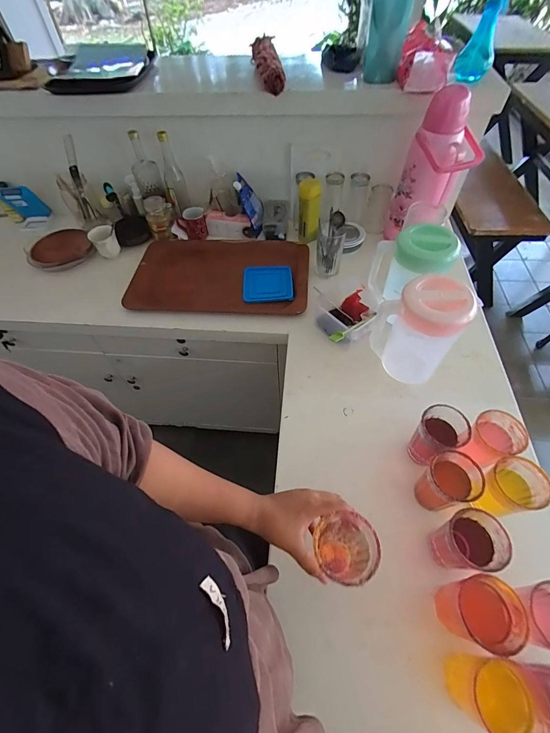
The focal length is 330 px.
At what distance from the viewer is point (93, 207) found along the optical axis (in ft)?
3.673

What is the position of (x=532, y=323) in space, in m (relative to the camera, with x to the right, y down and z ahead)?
(1.375, -0.230, 1.762)

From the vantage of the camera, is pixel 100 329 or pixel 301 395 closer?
pixel 301 395

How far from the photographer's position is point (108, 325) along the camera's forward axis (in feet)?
2.920

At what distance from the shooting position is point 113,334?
36.25 inches

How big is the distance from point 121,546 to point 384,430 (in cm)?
59.2

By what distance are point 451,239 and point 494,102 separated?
1.463ft

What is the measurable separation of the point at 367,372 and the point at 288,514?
1.393 ft

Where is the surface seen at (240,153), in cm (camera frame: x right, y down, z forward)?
(-10.4, -64.6, 97.5)

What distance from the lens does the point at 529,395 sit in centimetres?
154.3

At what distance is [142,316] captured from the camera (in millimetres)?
900

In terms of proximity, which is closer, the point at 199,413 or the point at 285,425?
the point at 285,425

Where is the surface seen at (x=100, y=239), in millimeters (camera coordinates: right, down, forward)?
(-529, -386, 983)

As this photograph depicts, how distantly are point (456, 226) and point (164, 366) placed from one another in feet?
4.423

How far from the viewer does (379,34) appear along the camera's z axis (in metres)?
0.786

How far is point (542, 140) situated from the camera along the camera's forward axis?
1919 mm

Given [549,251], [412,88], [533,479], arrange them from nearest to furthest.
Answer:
[533,479], [412,88], [549,251]

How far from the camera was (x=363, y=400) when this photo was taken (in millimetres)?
741

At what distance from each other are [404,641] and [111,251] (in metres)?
1.162

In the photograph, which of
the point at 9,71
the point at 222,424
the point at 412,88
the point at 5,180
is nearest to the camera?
the point at 412,88

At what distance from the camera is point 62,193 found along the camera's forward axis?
1.037m

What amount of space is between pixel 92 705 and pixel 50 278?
1.133 meters

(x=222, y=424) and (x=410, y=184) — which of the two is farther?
(x=222, y=424)
